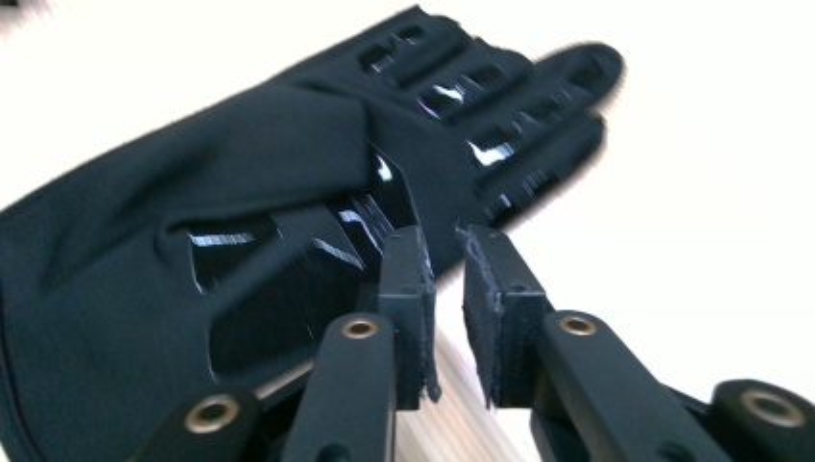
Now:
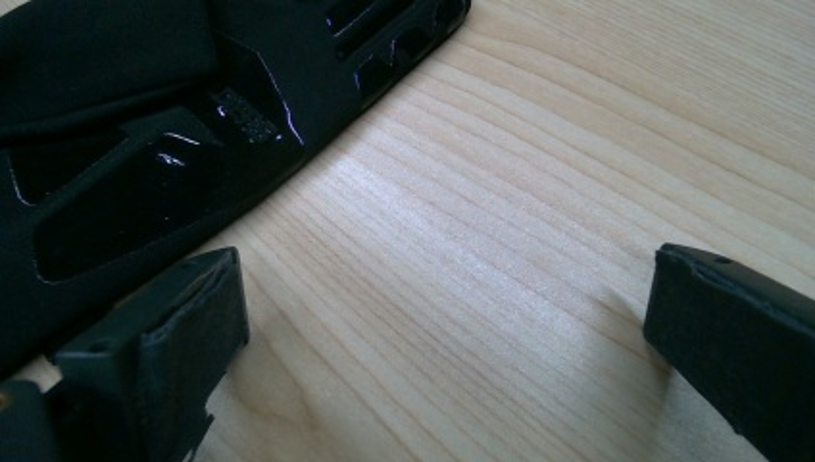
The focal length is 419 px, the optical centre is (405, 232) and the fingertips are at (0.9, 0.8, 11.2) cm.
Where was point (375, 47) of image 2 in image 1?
[508, 185]
